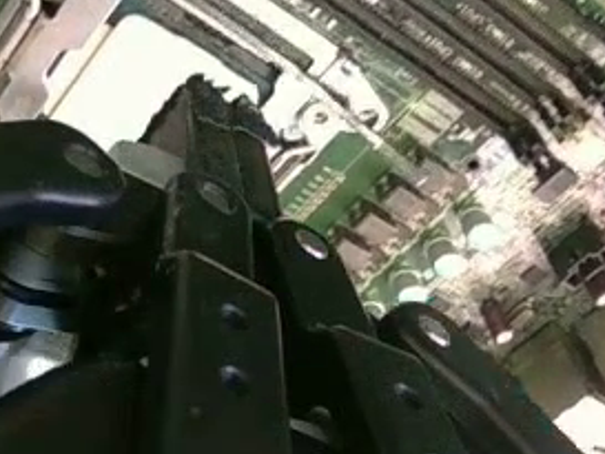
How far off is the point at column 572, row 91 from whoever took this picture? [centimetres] Looks like 21.8 cm.
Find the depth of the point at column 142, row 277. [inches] Around 4.1 in.
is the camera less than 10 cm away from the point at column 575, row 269 No.
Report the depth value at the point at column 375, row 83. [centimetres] Roughly 21.7 cm.
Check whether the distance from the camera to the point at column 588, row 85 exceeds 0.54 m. No.
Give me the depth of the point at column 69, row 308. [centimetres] Close to 10.8 cm.
